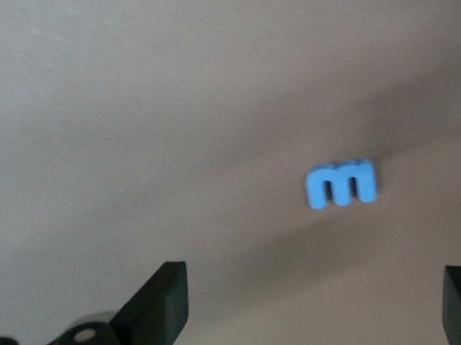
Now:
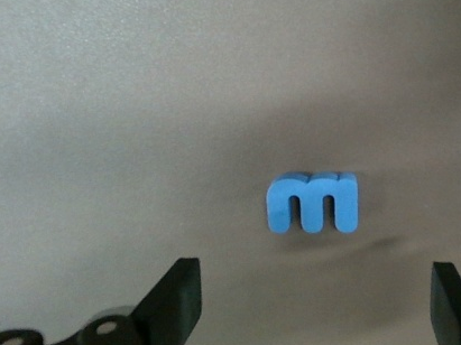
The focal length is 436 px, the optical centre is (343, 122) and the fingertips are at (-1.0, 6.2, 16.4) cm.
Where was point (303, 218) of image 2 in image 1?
[335, 196]
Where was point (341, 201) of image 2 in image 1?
[362, 180]
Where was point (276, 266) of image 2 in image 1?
[316, 232]
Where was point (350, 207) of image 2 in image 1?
[369, 184]
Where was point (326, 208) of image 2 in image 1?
[351, 186]
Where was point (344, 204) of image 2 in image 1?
[364, 182]
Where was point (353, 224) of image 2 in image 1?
[372, 196]
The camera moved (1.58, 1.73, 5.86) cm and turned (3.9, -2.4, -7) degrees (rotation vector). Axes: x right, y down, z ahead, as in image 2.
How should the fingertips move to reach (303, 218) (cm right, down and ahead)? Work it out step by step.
Match in image 1: (335, 196)
Lens distortion: small
Corrected for the turn = (335, 196) rotated by (-3.9, 2.4, 7) degrees = (342, 226)
Shift in x = 342 - 303 = 39 px
Pixels from centre = 342 - 343 = -1 px
Depth = (focal length * move right - pixels from centre * move ahead) / shift = (436 * 1.58 - (-1) * 5.86) / 39 = (688.88 - (-5.86)) / 39 = 694.74 / 39 = 17.8 cm
Right of the camera = (x - centre x) * depth / focal length = (303 - 343) * 17.8 / 436 = -1.6 cm
Down from the camera = (y - centre y) * depth / focal length = (218 - 122) * 17.8 / 436 = 3.9 cm
Offset = (right, down, depth) - fingertips = (-1.6, 3.9, 17.8) - (-1.0, 6.2, 16.4) = (-0.6, -2.3, 1.4) cm
If I closed now, would that point be between the fingertips? no
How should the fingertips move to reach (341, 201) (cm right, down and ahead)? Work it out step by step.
Match in image 1: (362, 180)
Lens distortion: small
Corrected for the turn = (362, 180) rotated by (-3.9, 2.4, 7) degrees = (371, 214)
Shift in x = 371 - 341 = 30 px
Pixels from centre = 371 - 343 = 28 px
Depth = (focal length * move right - pixels from centre * move ahead) / shift = (436 * 1.58 - 28 * 5.86) / 30 = (688.88 - 164.08) / 30 = 524.8 / 30 = 17.5 cm
Right of the camera = (x - centre x) * depth / focal length = (341 - 343) * 17.5 / 436 = -0.1 cm
Down from the camera = (y - centre y) * depth / focal length = (201 - 122) * 17.5 / 436 = 3.2 cm
Offset = (right, down, depth) - fingertips = (-0.1, 3.2, 17.5) - (-1.0, 6.2, 16.4) = (0.9, -3.0, 1.1) cm
If I closed now, would that point be between the fingertips? no
